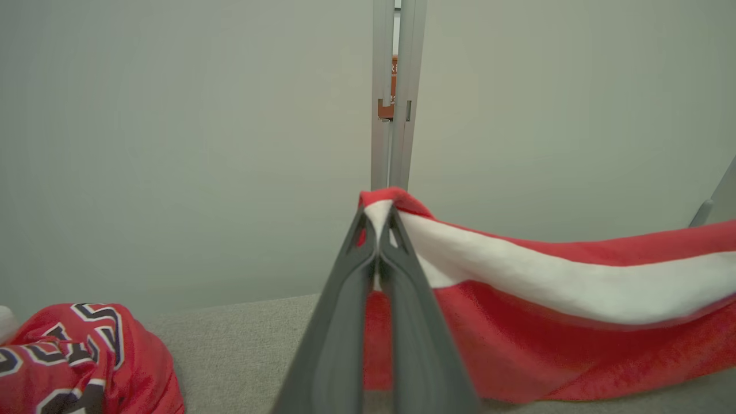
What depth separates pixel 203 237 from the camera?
51.2 cm

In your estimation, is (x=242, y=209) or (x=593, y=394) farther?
(x=242, y=209)

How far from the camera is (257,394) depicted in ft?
0.62

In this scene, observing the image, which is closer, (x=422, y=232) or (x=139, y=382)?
(x=422, y=232)

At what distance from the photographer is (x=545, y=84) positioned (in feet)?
1.61

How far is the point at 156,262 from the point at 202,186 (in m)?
0.19

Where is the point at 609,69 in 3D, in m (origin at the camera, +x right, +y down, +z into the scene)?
(0.448, -0.237, 0.498)

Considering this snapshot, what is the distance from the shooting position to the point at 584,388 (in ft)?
0.60

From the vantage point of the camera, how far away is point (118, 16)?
34.9 centimetres

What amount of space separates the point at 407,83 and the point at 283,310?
378 mm

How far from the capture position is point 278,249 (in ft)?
1.80

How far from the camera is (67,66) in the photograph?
362 mm

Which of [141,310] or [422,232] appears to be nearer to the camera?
[422,232]

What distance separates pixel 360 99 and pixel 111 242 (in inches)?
19.91

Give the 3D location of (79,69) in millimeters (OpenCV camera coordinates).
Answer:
(-398, -178, 367)

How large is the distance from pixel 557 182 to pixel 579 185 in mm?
62

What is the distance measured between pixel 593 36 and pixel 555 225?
0.39 metres

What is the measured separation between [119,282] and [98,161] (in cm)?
24.6

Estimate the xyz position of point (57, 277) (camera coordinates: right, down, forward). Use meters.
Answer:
(-0.579, 0.149, 0.496)

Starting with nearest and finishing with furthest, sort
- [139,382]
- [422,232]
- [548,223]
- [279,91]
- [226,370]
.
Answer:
[422,232] → [139,382] → [226,370] → [279,91] → [548,223]

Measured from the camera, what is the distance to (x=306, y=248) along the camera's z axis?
1.832 feet

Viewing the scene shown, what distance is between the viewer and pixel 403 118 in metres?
0.48

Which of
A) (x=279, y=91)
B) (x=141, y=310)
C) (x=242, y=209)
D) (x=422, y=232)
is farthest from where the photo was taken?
(x=141, y=310)
